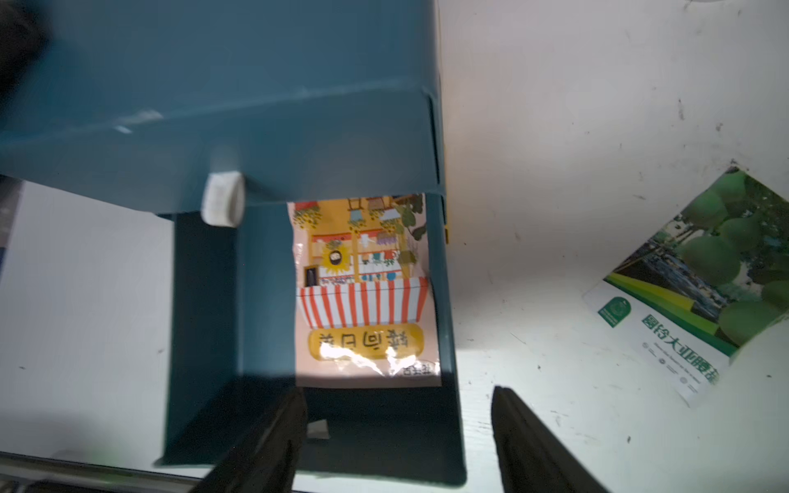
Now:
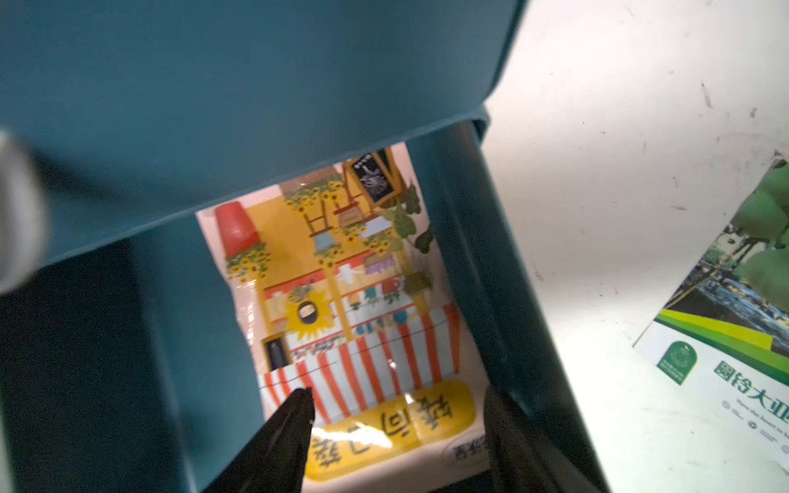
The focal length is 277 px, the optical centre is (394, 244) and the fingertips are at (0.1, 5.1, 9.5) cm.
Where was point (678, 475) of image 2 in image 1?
[600, 393]
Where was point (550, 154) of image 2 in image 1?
[540, 147]
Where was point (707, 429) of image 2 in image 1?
[629, 363]
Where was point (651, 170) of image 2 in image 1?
[622, 165]
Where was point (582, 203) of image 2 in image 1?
[560, 186]
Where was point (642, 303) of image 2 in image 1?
[596, 266]
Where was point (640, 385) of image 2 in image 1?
[583, 325]
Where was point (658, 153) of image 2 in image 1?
[630, 153]
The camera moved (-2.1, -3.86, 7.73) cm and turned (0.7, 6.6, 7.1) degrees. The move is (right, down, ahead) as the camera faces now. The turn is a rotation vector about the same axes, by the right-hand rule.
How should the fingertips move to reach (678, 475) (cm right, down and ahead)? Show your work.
In image 1: (600, 393)
Lens distortion: small
Without the rotation = (600, 393) rotated by (-0.7, -6.6, -7.1) degrees = (571, 363)
Disparity in y = 363 − 475 = -112 px
Pixels from centre = 363 − 244 = 119 px
Depth = (focal length × move down − pixels from centre × move ahead) / disparity = (277 × (-3.86) − 119 × 7.73) / (-112) = (-1069.22 − 919.87) / (-112) = -1989.09 / (-112) = 17.8 cm
Right of the camera ≈ 18.3 cm
Down from the camera ≈ 13.9 cm
From the fingertips = (right, down, depth) − fingertips = (18.3, 13.9, 17.8) − (0.1, 5.1, 9.5) = (18.2, 8.8, 8.3) cm
Between the fingers? no
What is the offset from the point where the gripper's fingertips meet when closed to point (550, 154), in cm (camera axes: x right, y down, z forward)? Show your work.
In image 1: (540, 147)
Lens distortion: small
Without the rotation = (540, 147) rotated by (-0.7, -6.6, -7.1) degrees = (489, 141)
Disparity in x = 489 − 550 = -61 px
Pixels from centre = 489 − 394 = 95 px
Depth = (focal length × move right − pixels from centre × move ahead) / disparity = (277 × (-2.1) − 95 × 7.73) / (-61) = (-581.7 − 734.35) / (-61) = -1316.05 / (-61) = 21.6 cm
Right of the camera ≈ 12.1 cm
Down from the camera ≈ -6.5 cm
From the fingertips = (right, down, depth) − fingertips = (12.1, -6.5, 21.6) − (0.1, 5.1, 9.5) = (12.0, -11.6, 12.1) cm
Between the fingers? no
